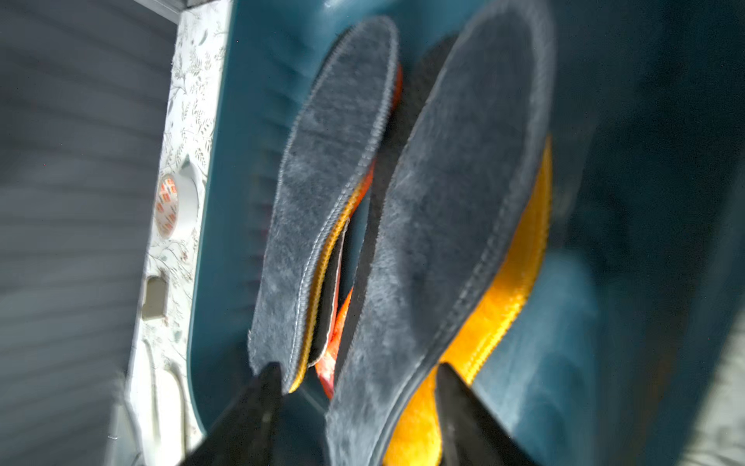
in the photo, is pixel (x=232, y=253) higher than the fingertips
yes
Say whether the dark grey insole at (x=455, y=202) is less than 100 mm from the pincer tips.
yes
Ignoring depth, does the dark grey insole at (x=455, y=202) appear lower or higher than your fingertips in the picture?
higher
